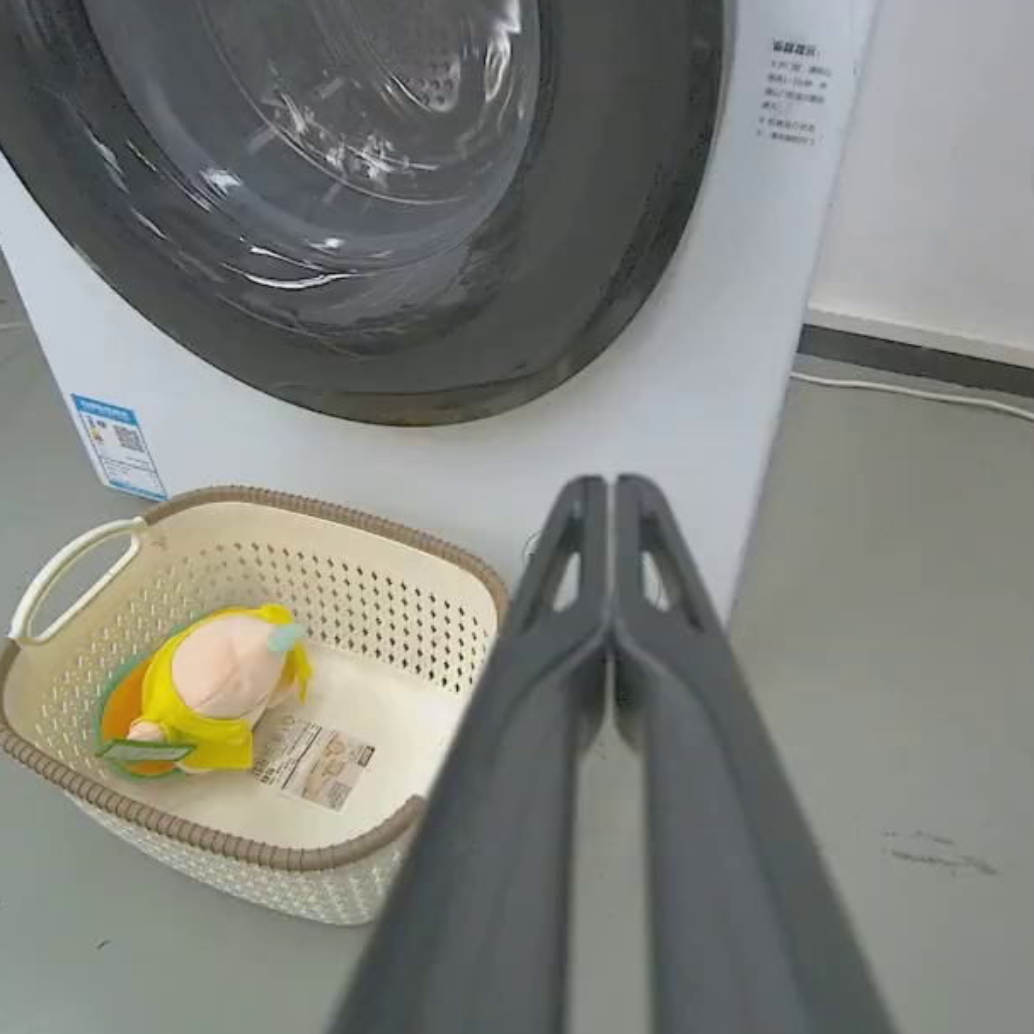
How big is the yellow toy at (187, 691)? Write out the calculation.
Real span: about 14.1 cm
Edge pixels: (106, 696), (305, 685)
Span in pixels = sqrt((305 - 106)^2 + (696 - 685)^2) = 199 px
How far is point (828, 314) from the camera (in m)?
1.049
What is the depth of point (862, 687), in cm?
70.3
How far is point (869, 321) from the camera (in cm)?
103.3
